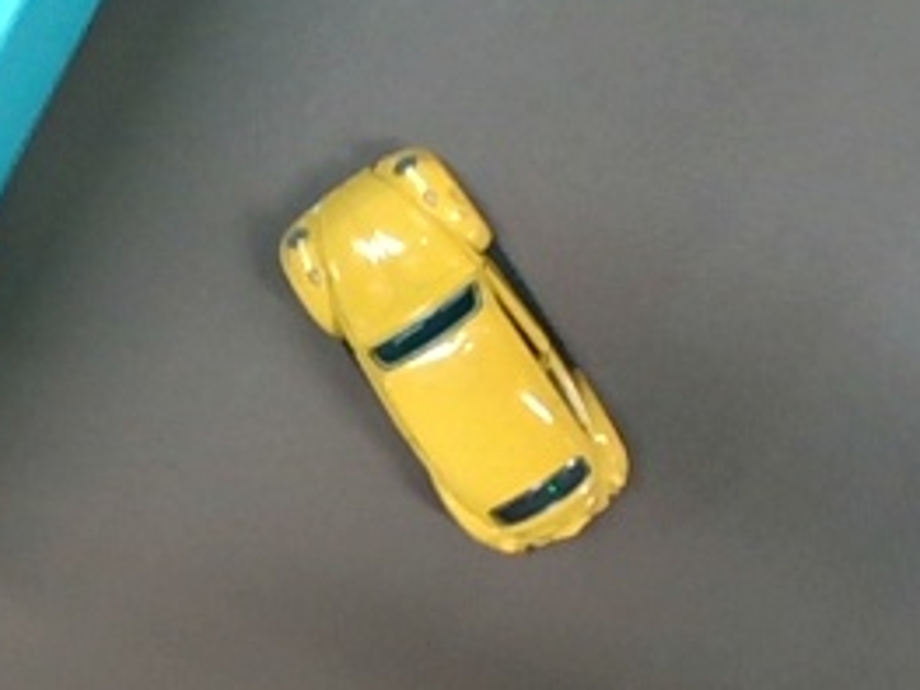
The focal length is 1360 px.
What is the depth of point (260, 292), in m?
0.349
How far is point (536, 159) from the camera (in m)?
0.338
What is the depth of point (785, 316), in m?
0.346
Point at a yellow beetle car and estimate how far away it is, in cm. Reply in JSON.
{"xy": [397, 267], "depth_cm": 32.3}
